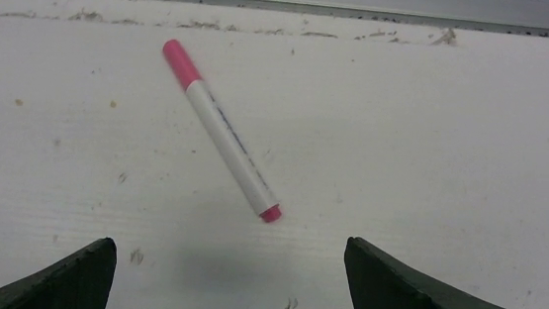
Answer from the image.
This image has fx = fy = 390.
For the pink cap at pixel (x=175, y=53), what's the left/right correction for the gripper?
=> Left by 1.6 in.
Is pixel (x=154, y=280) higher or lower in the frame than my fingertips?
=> Lower.
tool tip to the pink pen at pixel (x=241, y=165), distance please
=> 3.3 in.
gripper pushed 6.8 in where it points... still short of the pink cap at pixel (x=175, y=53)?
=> No.
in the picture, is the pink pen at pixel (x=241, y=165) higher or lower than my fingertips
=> Higher.
